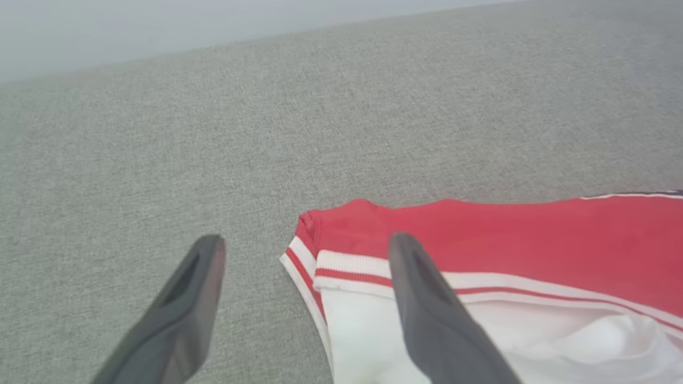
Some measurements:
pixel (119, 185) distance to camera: 25.1 centimetres
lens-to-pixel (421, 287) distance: 8.4 centimetres
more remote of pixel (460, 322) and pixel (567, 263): Pixel (567, 263)
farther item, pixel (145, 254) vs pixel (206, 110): Pixel (206, 110)
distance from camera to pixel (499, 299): 18.6 centimetres
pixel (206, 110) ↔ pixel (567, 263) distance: 25.0 centimetres
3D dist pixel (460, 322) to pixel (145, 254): 19.2 centimetres
